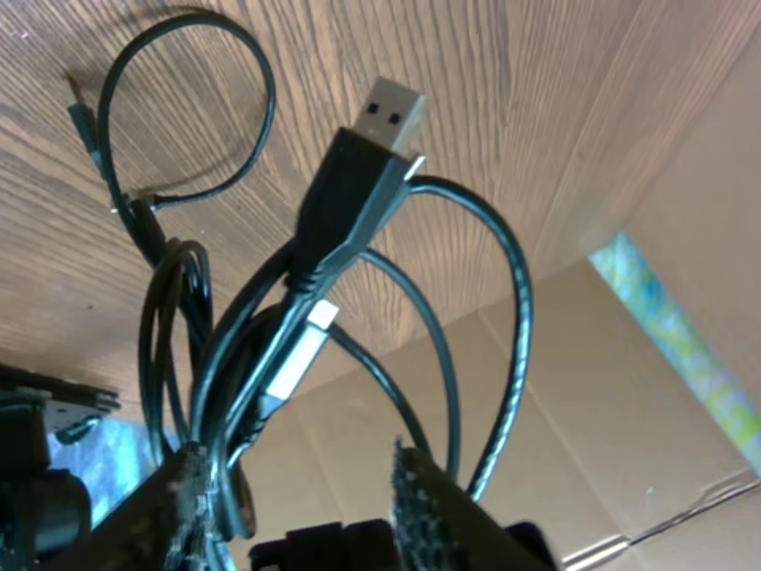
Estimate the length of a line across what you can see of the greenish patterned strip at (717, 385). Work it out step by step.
Real size ≈ 6.2 cm
Edges: (699, 400), (732, 375)
Size in the image = √((732 - 699)² + (400 - 375)²) = 41 px
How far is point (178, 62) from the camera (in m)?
0.265
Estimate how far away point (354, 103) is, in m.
0.343
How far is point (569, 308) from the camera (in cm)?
91.4
